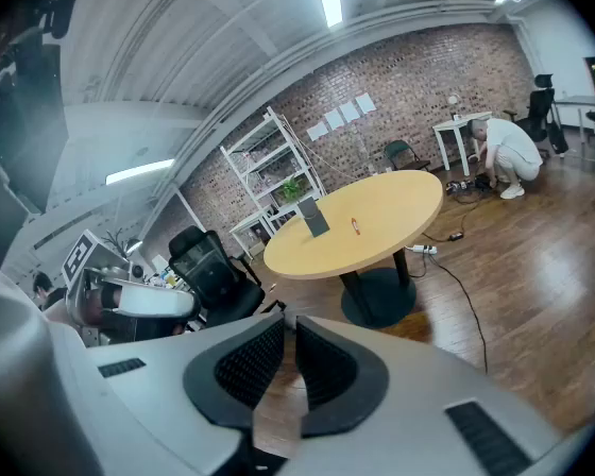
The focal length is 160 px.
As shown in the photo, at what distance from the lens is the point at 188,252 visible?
1.247 meters

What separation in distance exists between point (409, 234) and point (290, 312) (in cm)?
127.6

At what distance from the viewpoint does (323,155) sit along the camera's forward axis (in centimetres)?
243.7

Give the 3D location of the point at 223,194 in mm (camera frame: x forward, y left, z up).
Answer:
(3253, 1613, 944)

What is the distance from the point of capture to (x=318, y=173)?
2.593m

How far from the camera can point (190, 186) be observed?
3.322 m

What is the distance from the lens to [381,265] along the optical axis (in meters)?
1.283

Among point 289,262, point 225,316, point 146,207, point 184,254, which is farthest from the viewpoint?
point 146,207

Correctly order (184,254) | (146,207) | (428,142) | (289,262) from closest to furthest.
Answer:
(289,262)
(184,254)
(428,142)
(146,207)

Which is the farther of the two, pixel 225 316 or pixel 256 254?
pixel 256 254

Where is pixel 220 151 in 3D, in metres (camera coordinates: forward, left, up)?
(2.792, 1.536, 1.739)

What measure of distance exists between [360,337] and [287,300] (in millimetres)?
1611

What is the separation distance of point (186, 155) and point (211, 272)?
275.6 cm

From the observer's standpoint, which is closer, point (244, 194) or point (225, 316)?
point (225, 316)

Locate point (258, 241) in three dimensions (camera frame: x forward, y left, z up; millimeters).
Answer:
(3339, 824, -79)

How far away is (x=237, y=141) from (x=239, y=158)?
1.062 feet

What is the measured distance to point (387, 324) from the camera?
2.734ft

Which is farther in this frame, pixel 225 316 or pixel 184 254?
pixel 184 254

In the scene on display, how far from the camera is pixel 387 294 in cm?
100.8

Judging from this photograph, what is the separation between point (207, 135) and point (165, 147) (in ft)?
2.844

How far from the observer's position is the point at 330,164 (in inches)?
97.70

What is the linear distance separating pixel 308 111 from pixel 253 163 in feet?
4.007

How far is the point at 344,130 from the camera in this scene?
2180mm
